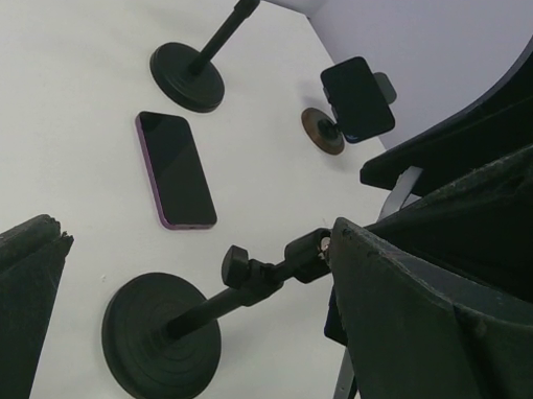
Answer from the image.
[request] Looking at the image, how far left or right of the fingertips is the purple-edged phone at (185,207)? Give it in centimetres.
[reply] left 2.3 cm
